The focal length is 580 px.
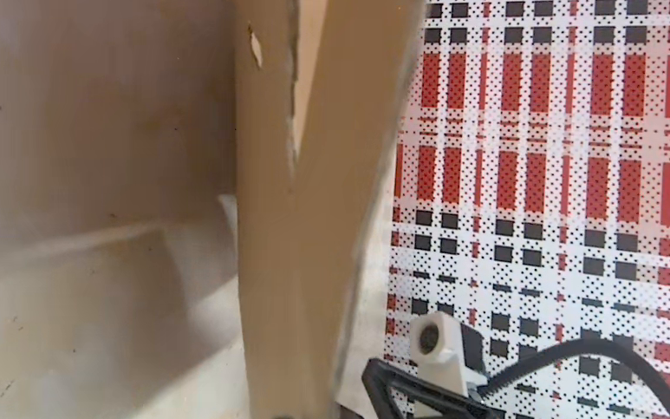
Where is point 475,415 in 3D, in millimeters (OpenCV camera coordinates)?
(80, 107, 362)

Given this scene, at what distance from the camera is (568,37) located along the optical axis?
2.322 feet

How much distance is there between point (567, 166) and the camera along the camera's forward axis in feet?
2.376

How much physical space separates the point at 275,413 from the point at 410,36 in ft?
0.272

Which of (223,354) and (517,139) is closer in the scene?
(223,354)

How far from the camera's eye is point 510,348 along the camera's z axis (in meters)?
0.771

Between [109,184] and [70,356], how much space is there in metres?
0.070

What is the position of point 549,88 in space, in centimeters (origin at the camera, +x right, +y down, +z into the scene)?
(26.4, -14.4, 72.1)

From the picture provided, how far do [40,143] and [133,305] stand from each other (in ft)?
0.313

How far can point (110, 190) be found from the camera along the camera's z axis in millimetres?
264

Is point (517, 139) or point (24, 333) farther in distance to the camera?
point (517, 139)

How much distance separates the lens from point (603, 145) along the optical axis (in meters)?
0.707

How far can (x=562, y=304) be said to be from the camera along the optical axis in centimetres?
74.4

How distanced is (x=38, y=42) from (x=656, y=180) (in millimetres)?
679

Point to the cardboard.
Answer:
[313,107]

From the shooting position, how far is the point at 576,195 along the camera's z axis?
2.375 feet

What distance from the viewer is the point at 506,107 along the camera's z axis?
741 mm
